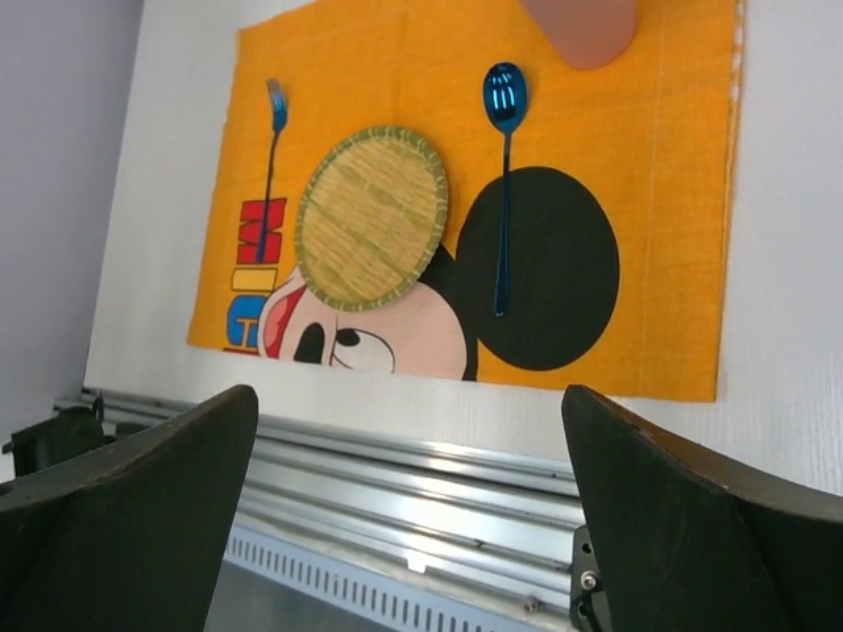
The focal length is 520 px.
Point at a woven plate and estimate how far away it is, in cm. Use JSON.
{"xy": [373, 210], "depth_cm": 49.7}
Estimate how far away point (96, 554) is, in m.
0.075
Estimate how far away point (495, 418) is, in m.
0.408
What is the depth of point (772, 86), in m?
0.335
